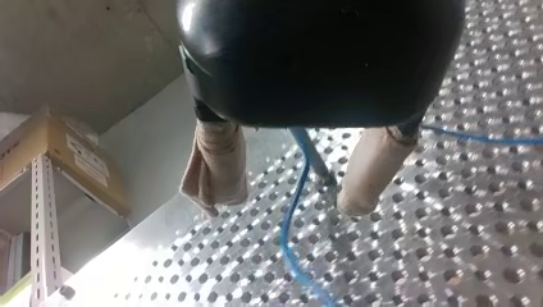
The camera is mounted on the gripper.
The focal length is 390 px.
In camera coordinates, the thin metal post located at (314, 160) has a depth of 0.287 m.
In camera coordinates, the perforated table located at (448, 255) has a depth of 0.217 m.
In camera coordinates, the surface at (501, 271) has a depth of 0.200 m.
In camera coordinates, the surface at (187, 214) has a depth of 0.349 m.
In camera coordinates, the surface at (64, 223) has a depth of 1.405 m.
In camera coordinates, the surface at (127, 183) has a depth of 1.800 m.
